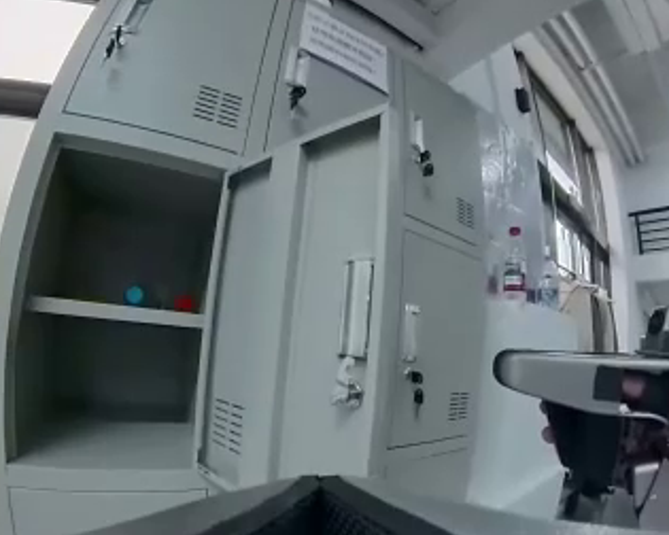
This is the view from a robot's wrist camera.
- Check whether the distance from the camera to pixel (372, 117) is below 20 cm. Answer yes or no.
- no
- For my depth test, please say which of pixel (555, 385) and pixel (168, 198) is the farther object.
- pixel (168, 198)
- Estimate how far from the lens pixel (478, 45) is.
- 146 cm
